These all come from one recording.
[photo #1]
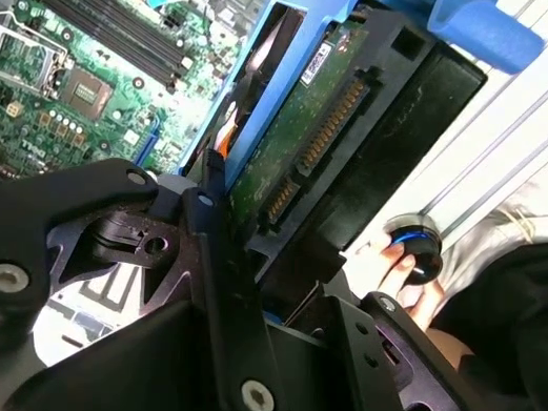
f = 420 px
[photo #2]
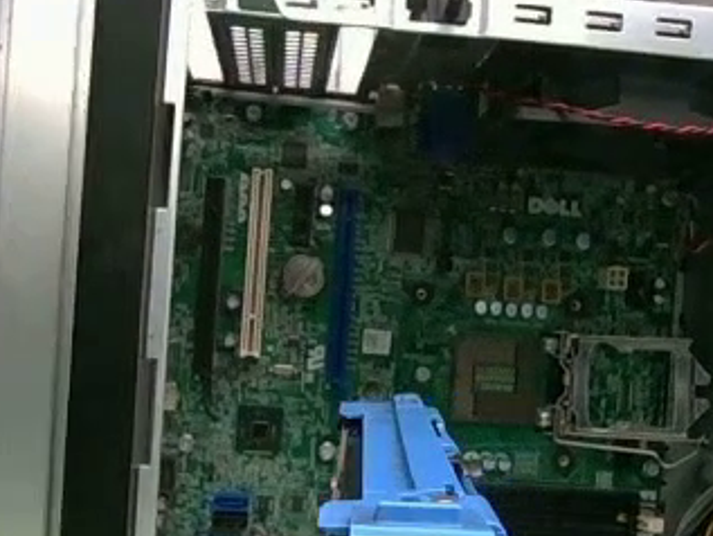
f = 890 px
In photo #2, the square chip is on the right.
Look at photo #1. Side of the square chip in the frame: left.
